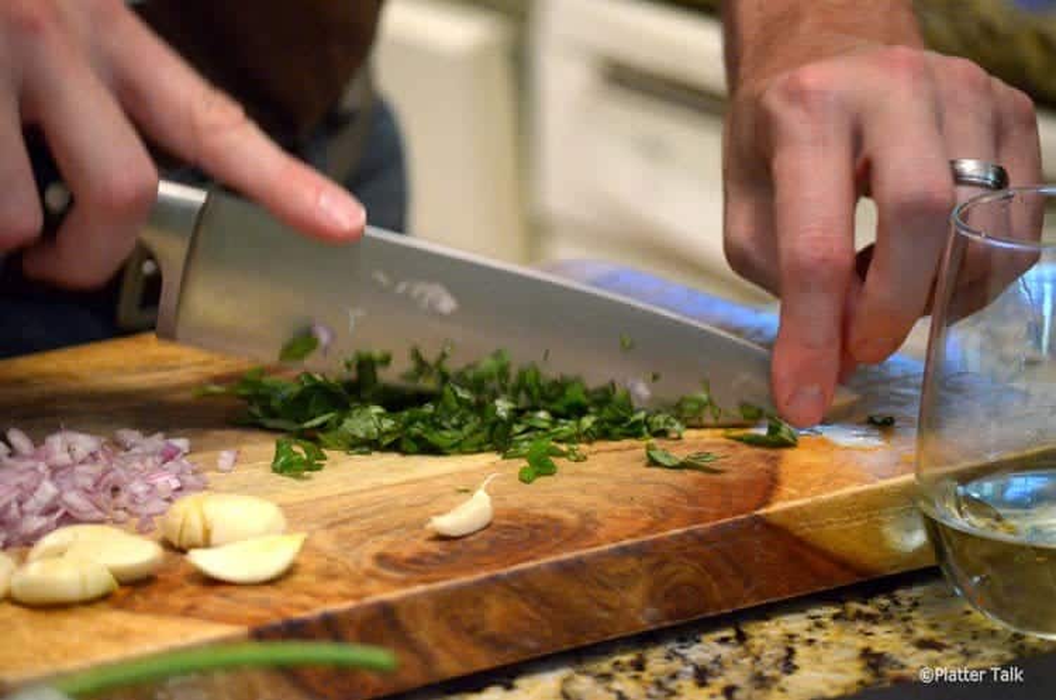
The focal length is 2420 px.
1. Depth of the sliced garlic near x=103, y=550 from the viewer?
[A] 60.3 centimeters
[B] 92.5 centimeters
A
2. Would you say the chef's knife is behind point x=970, y=286, depth-wise, from the camera's view?
[A] Yes
[B] No
A
3. Distance, the chef's knife near x=420, y=304 to the sliced garlic near x=103, y=550?
[A] 16.4 centimeters
[B] 7.8 centimeters
[C] 23.7 centimeters
[D] 11.3 centimeters
A
4. Relative to the camera, is point x=233, y=66 nearer than point x=815, y=231?
[A] No
[B] Yes
A
5. Give the depth of point x=797, y=113 relative to the camera.
[A] 32.9 centimeters
[B] 15.8 centimeters
[C] 68.4 centimeters
C
